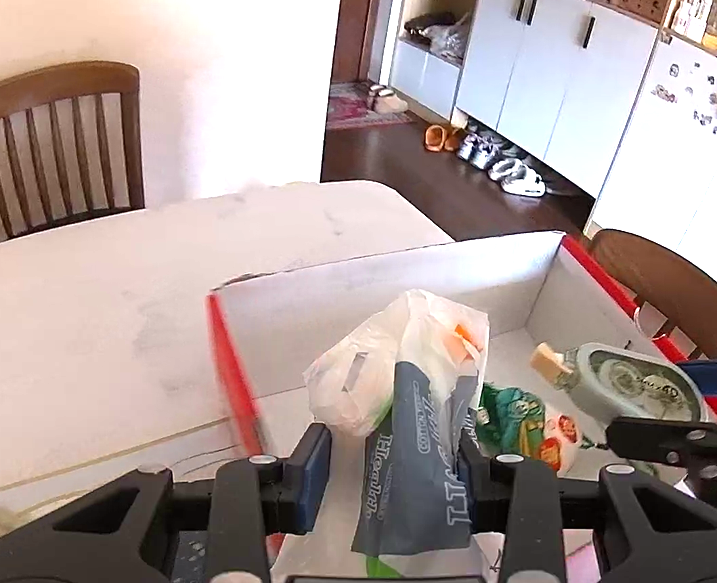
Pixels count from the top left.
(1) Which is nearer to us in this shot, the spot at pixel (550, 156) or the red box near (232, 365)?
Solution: red box near (232, 365)
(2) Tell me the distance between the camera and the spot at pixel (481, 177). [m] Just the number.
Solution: 2.368
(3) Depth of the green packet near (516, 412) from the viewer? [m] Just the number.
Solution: 0.330
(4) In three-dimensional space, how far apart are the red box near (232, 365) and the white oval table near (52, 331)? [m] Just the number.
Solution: 0.241
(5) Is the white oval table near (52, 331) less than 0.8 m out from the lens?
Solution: Yes
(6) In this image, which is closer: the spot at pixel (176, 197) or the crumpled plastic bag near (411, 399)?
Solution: crumpled plastic bag near (411, 399)
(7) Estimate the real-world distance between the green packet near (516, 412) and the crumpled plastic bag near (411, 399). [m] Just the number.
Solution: 0.241
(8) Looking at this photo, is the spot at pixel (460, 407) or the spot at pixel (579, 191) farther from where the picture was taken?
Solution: spot at pixel (579, 191)
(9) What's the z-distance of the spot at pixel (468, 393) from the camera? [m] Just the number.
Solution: 0.123
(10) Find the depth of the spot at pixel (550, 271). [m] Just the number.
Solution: 0.408
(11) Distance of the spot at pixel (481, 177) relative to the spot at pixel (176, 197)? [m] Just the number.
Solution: 1.575
